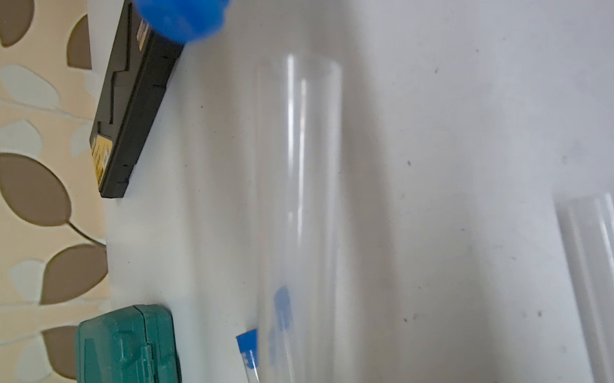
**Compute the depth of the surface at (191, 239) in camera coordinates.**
approx. 0.285 m

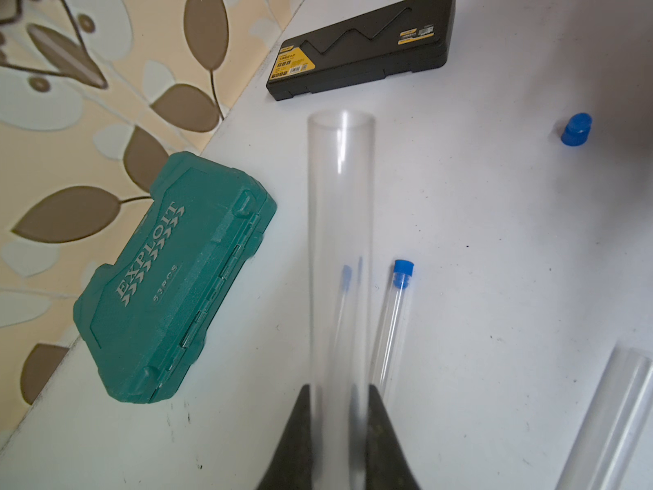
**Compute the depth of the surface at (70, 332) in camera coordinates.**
approx. 0.440 m

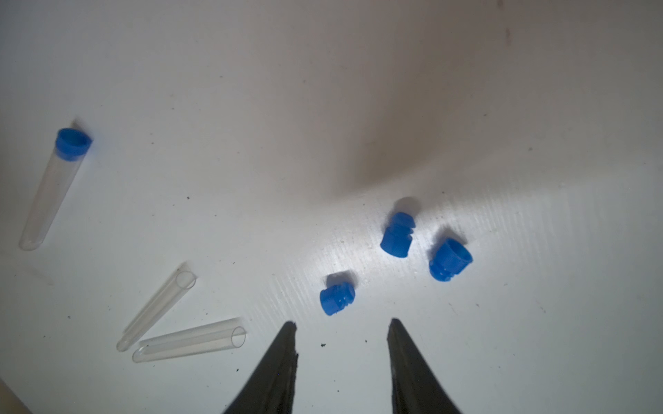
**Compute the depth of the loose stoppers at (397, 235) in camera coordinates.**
approx. 0.129 m

